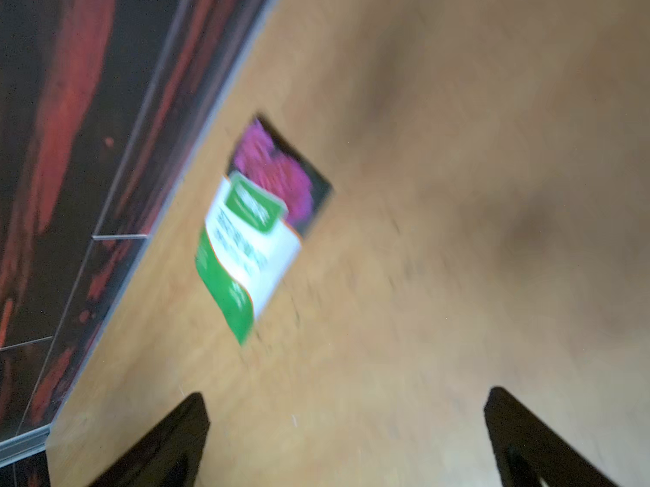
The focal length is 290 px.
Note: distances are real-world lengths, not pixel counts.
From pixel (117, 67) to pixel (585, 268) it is 340 millimeters.
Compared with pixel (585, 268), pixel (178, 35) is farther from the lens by 134 millimeters.
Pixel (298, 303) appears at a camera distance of 209 millimeters.
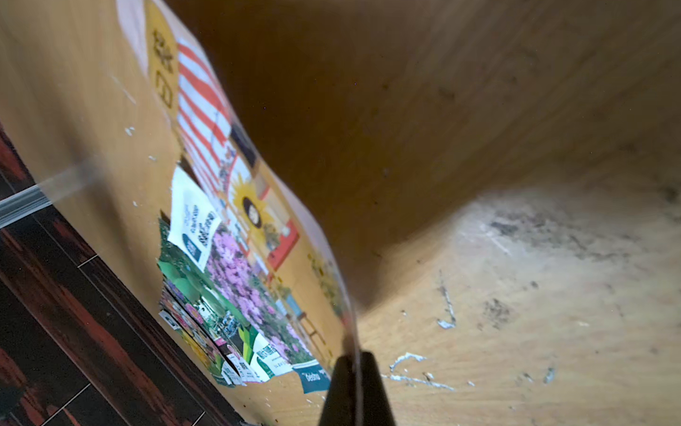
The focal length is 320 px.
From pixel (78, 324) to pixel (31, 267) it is 167 millimeters.
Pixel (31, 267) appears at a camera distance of 766 millimeters.
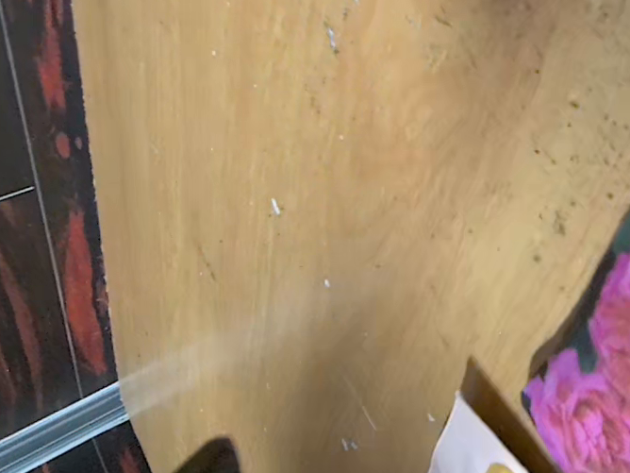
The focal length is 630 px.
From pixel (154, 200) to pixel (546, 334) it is 395 millimeters.
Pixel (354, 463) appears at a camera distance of 334 millimeters.
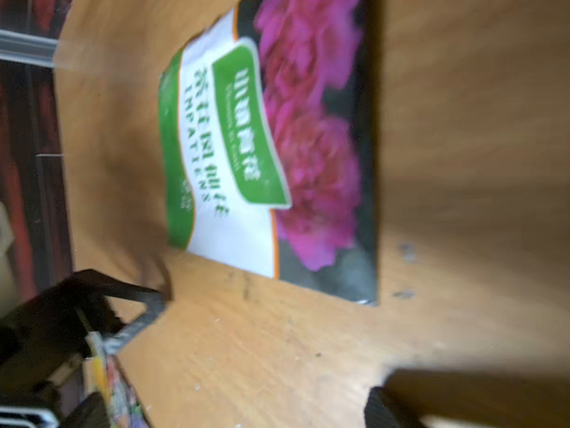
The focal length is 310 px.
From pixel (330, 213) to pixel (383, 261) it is 21 millimeters.
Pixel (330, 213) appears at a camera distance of 105 millimeters.
